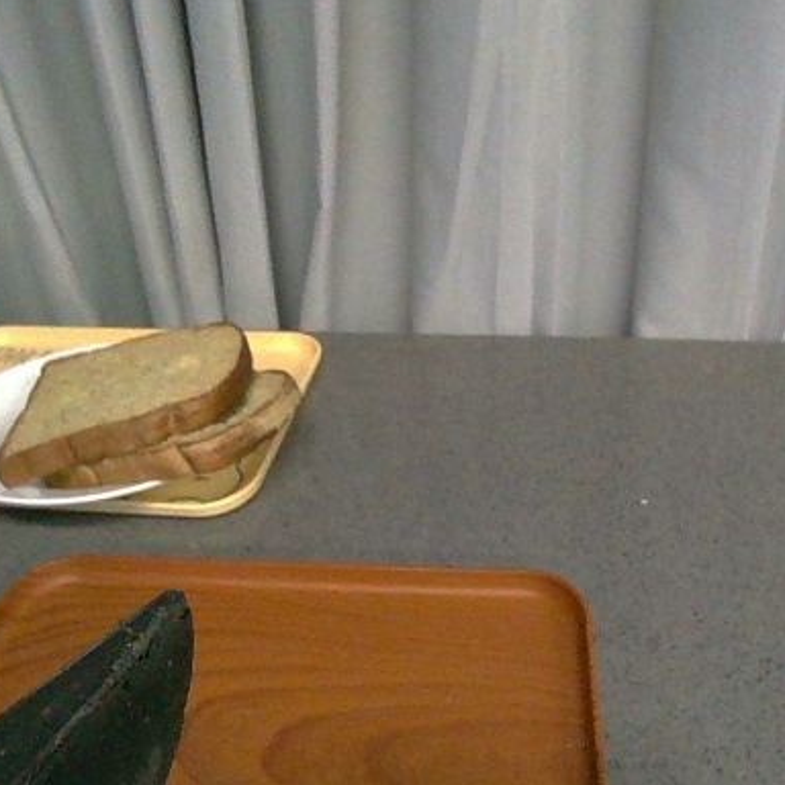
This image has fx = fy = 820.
**Question:** How far from the camera would you say the brown tray at x=319, y=734 is, in mm? Answer in a sentence.
**Answer:** The range from the camera to the brown tray at x=319, y=734 is 364 millimeters.

**Question:** How far to the side of the end effector does the brown tray at x=319, y=734 lie, in mm? Answer in a sentence.
**Answer:** Compared with the fingertips, the brown tray at x=319, y=734 sits off to the side by 73 millimeters to the left.

**Question:** In the gripper frame, how far must I translate up or down so I'm aligned with the brown tray at x=319, y=734, in mm? Answer in a sentence.
**Answer:** The gripper's vertical error to the brown tray at x=319, y=734, expressed in its own frame, is 229 millimeters down.

